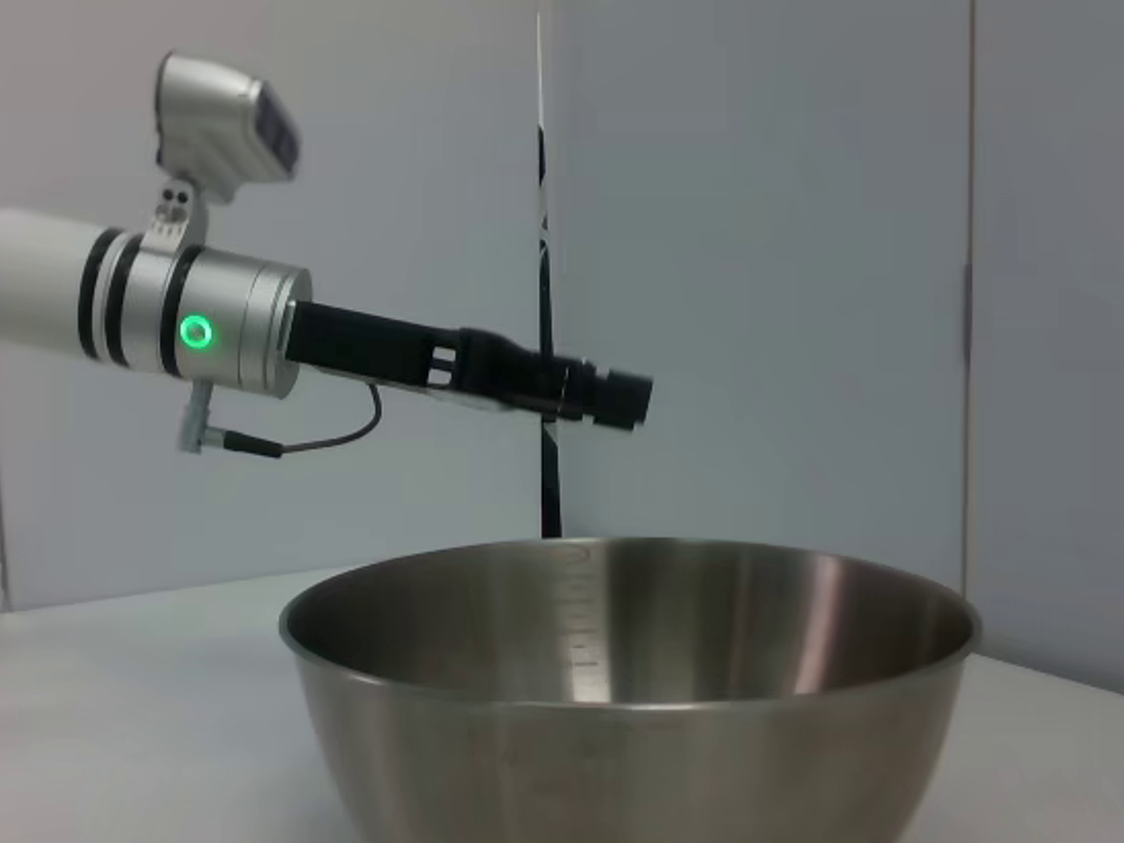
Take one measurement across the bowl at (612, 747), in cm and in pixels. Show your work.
Actual size ≈ 17.6 cm
Edge pixels: (323, 746), (940, 746)
Size in pixels = 940 - 323 = 617 px
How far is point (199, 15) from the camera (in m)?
0.831
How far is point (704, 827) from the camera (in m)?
0.319
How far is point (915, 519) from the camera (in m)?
0.690
